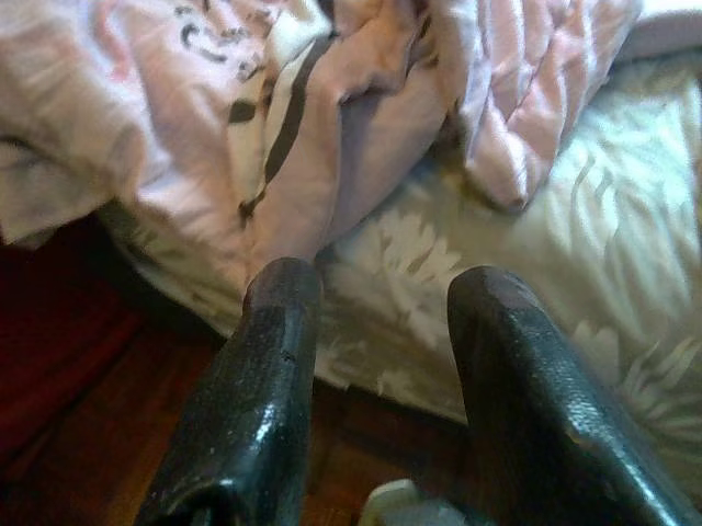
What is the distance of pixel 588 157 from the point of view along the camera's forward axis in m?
0.286

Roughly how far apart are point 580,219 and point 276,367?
26.1 cm

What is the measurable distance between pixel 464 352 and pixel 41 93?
0.857ft

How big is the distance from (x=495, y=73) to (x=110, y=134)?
0.223 meters

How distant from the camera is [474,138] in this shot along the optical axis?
0.804 feet

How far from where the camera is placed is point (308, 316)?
0.255 feet

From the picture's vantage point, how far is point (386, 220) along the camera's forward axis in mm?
280

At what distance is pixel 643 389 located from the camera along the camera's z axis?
28.5 centimetres

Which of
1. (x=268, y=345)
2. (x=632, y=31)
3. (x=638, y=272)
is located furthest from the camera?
(x=632, y=31)

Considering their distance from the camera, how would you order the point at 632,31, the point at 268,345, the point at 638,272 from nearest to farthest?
the point at 268,345
the point at 638,272
the point at 632,31

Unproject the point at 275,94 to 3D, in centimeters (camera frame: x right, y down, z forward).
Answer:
(-4.3, -9.1, 23.5)

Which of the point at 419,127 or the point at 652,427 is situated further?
the point at 652,427

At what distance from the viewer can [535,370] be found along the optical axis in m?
0.062

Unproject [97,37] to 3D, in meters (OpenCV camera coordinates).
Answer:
(-0.153, -0.133, 0.255)

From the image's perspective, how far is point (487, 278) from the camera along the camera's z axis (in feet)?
0.293

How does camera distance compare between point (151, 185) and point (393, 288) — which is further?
point (393, 288)

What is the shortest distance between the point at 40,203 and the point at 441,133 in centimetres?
26.6

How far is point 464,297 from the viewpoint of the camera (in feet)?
0.298

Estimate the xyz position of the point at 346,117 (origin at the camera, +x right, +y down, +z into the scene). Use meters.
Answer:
(-0.005, -0.079, 0.237)

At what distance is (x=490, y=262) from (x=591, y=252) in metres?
0.060

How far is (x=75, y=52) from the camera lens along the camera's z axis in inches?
9.48

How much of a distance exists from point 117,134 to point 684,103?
38.0cm
